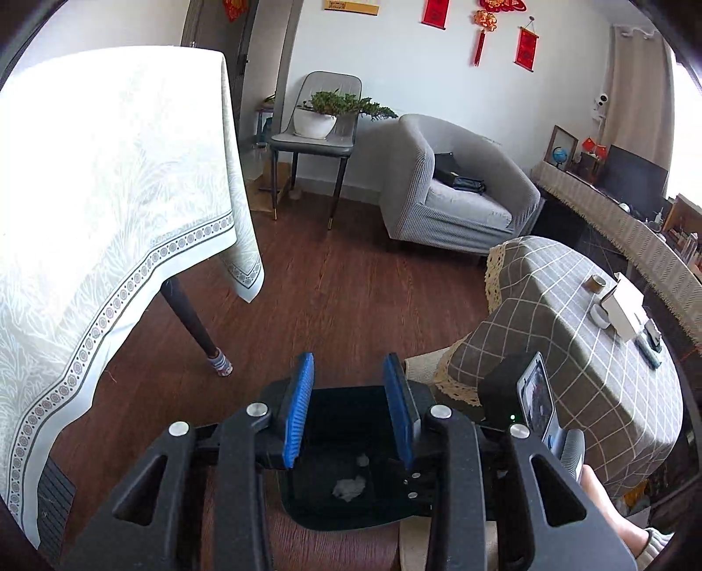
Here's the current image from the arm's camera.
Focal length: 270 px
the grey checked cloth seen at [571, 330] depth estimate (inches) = 8.8
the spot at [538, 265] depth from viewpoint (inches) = 12.8
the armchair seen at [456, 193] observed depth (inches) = 42.4
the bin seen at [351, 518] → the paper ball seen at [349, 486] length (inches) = 3.2
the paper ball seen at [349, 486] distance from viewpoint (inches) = 19.4
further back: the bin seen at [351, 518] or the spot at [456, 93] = spot at [456, 93]
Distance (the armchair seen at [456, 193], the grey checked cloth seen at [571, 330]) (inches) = 39.5
